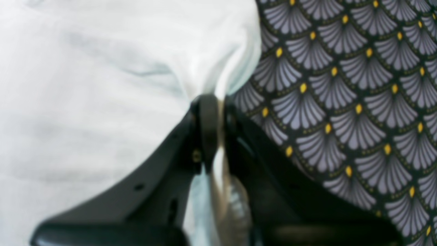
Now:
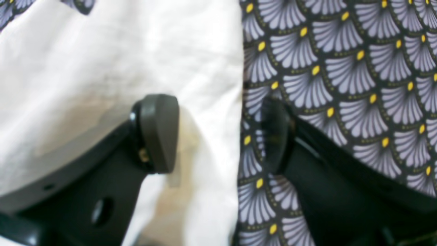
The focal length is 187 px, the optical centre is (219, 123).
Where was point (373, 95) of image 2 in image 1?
[267, 107]
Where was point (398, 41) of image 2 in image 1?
[280, 48]
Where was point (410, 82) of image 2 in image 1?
[302, 85]
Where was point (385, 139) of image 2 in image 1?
[290, 148]
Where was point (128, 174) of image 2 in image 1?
on the gripper
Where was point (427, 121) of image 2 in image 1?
[329, 119]
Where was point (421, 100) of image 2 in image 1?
[317, 100]
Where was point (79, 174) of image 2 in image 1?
on the gripper
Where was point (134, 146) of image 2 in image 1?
on the gripper
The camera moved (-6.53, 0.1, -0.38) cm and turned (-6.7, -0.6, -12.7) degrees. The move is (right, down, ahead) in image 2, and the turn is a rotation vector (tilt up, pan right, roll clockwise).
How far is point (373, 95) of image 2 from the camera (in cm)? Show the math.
Same point in image 1: (267, 107)
Lens distortion: small
Corrected for the turn = (267, 107) rotated by (6.7, 0.6, 12.7) degrees = (275, 96)
Shift in x = 275 - 373 = -98 px
Pixels from centre = 275 - 219 = 56 px
Depth = (focal length * move right - pixels from centre * move ahead) / shift = (187 * (-6.53) - 56 * (-0.38)) / (-98) = (-1221.11 - (-21.28)) / (-98) = -1199.83 / (-98) = 12.2 cm
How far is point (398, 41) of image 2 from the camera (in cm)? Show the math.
Same point in image 1: (280, 48)
Lens distortion: small
Corrected for the turn = (280, 48) rotated by (6.7, 0.6, 12.7) degrees = (304, 38)
Shift in x = 304 - 398 = -94 px
Pixels from centre = 304 - 219 = 85 px
Depth = (focal length * move right - pixels from centre * move ahead) / shift = (187 * (-6.53) - 85 * (-0.38)) / (-94) = (-1221.11 - (-32.3)) / (-94) = -1188.81 / (-94) = 12.6 cm
